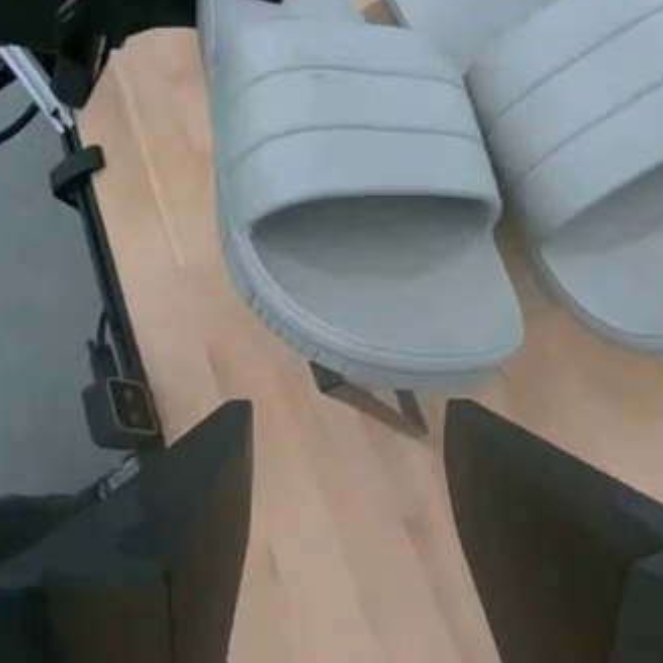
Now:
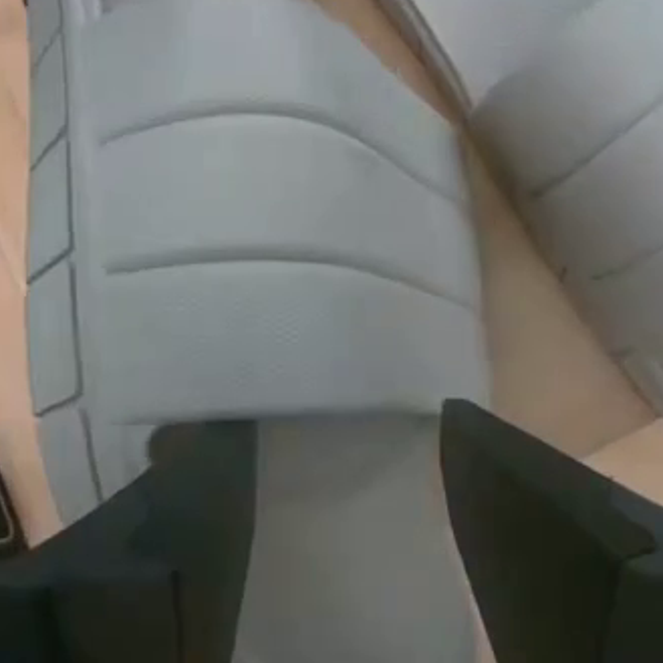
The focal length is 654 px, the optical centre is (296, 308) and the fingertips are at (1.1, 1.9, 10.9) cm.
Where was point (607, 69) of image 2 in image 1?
[508, 73]
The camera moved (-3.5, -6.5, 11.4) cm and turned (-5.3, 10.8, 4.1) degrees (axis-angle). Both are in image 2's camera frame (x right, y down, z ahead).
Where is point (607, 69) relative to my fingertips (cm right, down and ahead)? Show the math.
Match in image 1: (508, 73)
Lens distortion: small
Without the rotation = (508, 73) rotated by (5.3, -10.8, -4.1) degrees = (364, 3)
Disparity in x = 364 − 607 = -243 px
Pixels from centre = 364 − 296 = 68 px
Depth = (focal length × move right − pixels from centre × move ahead) ÷ disparity = (654 × (-3.5) − 68 × 11.4) ÷ (-243) = (-2289 − 775.2) ÷ (-243) = -3064.2 ÷ (-243) = 12.6 cm
Right of the camera = (x − centre x) × depth ÷ focal length = (607 − 296) × 12.6 ÷ 654 = 6.0 cm
Down from the camera = (y − centre y) × depth ÷ focal length = (69 − 308) × 12.6 ÷ 654 = -4.6 cm
From the fingertips = (right, down, depth) − fingertips = (6.0, -4.6, 12.6) − (1.1, 1.9, 10.9) = (4.9, -6.5, 1.7) cm
Is that point where the fingertips would close? no
